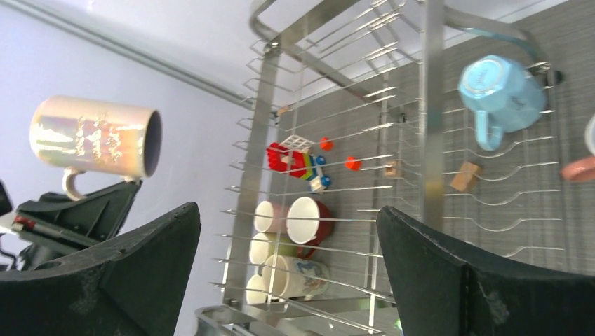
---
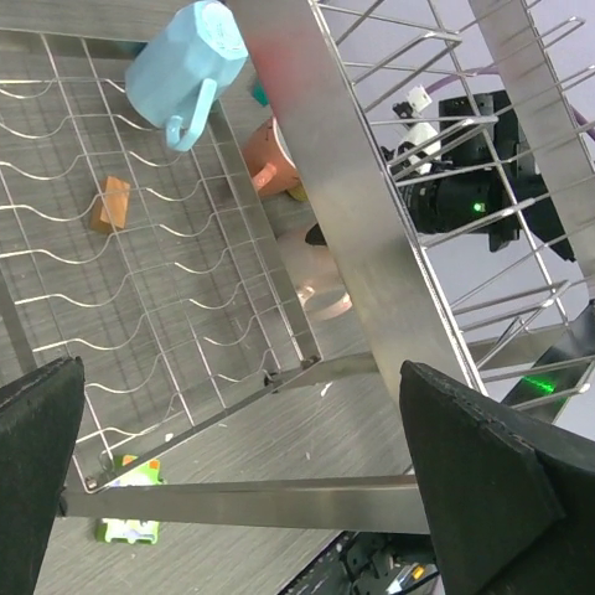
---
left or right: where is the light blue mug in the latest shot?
Left
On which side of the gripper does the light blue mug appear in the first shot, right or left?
Right
